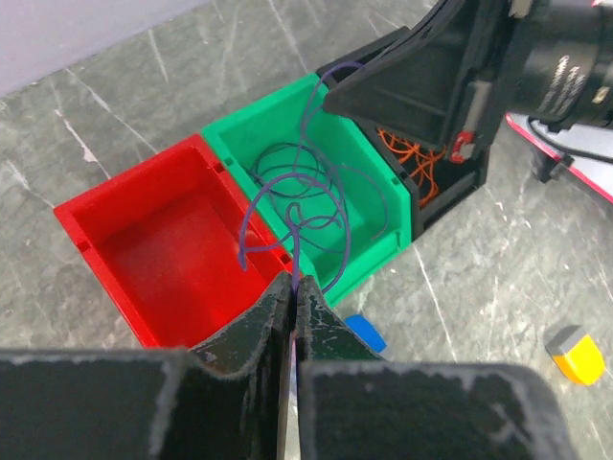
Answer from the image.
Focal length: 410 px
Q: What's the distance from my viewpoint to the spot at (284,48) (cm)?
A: 46.8
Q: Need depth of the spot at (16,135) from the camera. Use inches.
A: 14.7
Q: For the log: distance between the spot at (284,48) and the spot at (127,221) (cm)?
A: 26.0
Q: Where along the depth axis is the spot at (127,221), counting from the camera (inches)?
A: 14.4
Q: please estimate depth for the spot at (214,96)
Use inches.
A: 16.9
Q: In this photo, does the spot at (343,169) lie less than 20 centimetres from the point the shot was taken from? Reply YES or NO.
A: NO
